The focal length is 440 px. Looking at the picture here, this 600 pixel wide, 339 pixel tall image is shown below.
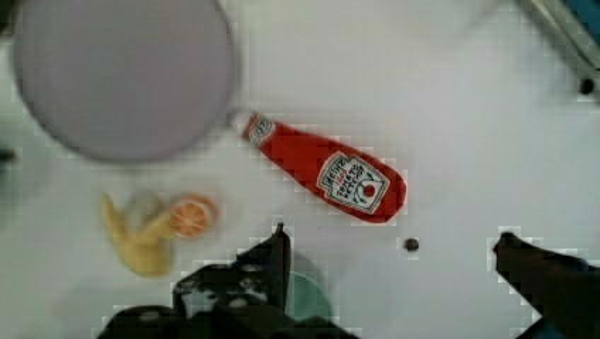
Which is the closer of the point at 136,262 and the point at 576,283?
the point at 576,283

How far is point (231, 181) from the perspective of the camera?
0.53 meters

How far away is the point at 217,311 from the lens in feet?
0.33

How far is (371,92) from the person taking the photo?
0.54 meters

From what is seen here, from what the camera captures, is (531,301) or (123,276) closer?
(531,301)

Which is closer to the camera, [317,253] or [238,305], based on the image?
[238,305]

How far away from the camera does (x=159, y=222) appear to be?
1.697 feet

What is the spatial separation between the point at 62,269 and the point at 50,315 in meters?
0.06

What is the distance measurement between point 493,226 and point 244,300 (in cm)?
47.9

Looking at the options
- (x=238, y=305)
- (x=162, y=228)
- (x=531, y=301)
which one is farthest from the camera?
(x=162, y=228)

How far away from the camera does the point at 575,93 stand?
20.92 inches

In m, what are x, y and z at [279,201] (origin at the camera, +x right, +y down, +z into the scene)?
(-0.033, 0.045, 0.533)

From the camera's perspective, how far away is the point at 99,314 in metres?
0.52

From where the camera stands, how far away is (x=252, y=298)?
0.10 m

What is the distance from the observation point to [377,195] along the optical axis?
48.3cm

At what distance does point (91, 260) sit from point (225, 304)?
1.613ft

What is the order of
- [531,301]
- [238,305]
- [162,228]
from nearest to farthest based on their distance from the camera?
[238,305] → [531,301] → [162,228]

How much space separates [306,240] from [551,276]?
1.326 feet

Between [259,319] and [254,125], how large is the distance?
43.1 centimetres

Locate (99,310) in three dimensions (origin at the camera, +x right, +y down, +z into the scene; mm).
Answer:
(-244, 172, 518)

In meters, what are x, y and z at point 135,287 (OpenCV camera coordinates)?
(-0.203, 0.145, 0.519)

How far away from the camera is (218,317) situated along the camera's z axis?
0.325ft

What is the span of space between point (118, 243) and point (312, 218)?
0.756 ft
